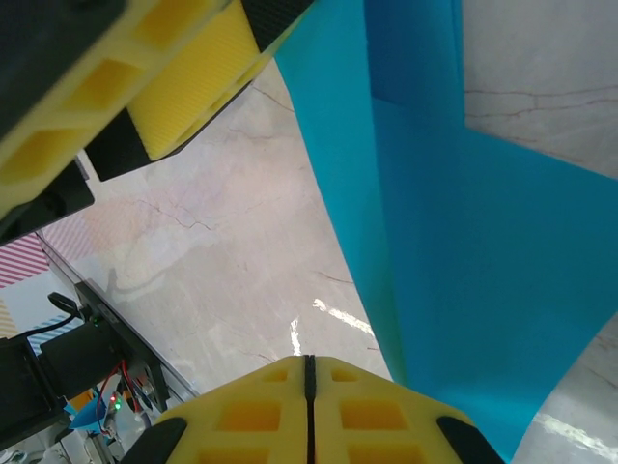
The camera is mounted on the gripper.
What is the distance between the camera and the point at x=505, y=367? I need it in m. 0.090
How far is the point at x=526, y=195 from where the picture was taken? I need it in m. 0.074
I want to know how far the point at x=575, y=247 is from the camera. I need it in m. 0.072
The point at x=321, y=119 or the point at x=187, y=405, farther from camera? point at x=321, y=119
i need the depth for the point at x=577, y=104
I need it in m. 0.064
